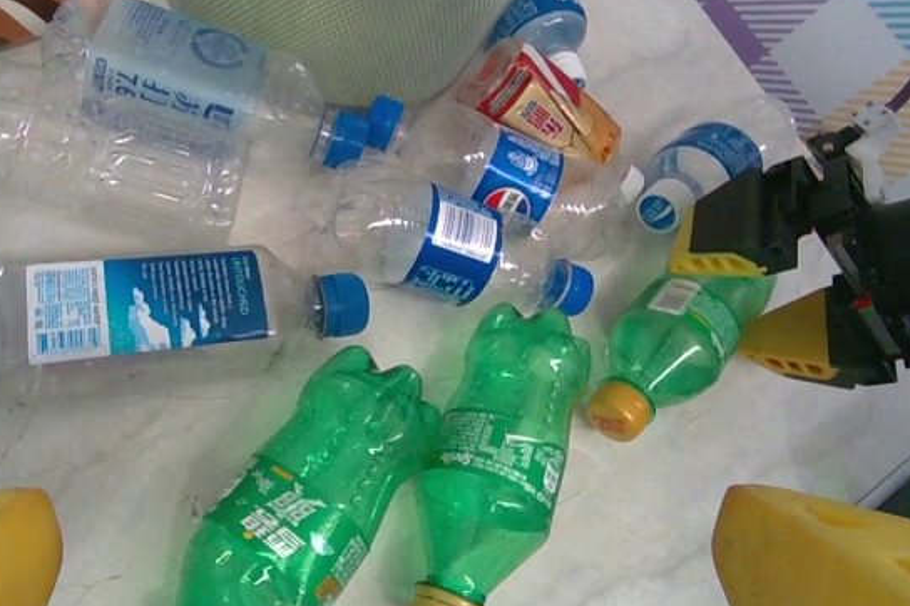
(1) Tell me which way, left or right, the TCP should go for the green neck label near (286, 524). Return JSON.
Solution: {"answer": "left"}
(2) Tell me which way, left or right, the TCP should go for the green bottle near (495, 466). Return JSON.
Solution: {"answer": "right"}
